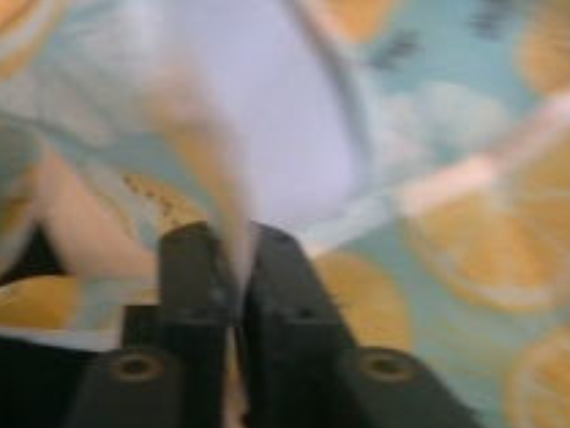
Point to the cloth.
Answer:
[552,186]

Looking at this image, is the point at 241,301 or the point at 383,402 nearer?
the point at 383,402

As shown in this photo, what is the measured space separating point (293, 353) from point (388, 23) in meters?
0.13

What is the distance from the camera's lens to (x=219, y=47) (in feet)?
0.56

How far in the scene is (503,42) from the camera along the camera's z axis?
17.6cm

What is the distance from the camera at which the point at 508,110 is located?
16.8 cm

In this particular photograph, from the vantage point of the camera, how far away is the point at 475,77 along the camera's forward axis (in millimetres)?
173

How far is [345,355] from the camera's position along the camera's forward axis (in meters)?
0.07

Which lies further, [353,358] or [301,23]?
[301,23]

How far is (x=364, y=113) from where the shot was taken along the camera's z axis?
6.76 inches

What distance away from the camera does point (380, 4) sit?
17.7 centimetres

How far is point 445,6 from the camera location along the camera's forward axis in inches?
6.98

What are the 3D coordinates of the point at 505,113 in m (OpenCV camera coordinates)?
(0.056, -0.026, 0.168)

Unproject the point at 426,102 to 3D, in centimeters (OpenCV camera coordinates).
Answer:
(3.7, -3.0, 17.2)

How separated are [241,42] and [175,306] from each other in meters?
0.11

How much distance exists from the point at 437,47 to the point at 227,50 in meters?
0.06

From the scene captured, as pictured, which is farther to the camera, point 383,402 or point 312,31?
point 312,31
